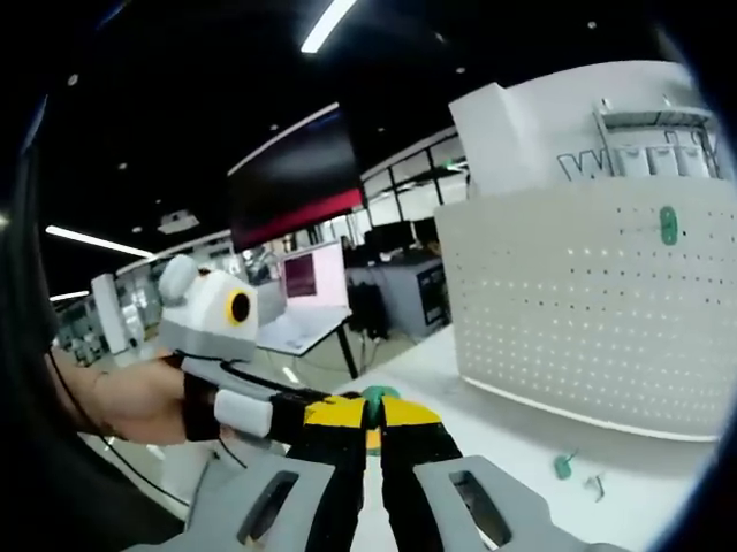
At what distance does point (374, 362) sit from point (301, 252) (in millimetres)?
1719

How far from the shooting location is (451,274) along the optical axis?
0.438m

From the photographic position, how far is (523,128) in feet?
6.152

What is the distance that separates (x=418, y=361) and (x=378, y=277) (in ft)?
7.030

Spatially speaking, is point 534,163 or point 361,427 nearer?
point 361,427

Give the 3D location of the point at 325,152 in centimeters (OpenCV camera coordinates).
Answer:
(-13.5, -37.6, 61.2)

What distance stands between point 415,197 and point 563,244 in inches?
171.08

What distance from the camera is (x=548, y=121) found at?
1625 mm

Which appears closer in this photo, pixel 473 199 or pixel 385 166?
pixel 473 199

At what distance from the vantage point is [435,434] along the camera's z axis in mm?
72

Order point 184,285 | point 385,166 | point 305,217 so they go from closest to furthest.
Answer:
point 184,285
point 305,217
point 385,166

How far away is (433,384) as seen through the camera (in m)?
0.504

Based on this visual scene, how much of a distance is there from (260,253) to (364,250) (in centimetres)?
262.3

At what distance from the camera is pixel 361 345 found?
8.777ft

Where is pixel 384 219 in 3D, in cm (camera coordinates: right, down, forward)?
(23.8, -142.7, 516.9)

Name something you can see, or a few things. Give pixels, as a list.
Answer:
- small green hook assembly (378, 397)

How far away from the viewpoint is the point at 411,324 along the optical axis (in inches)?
104.01

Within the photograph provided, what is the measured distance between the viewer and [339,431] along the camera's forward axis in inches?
2.90
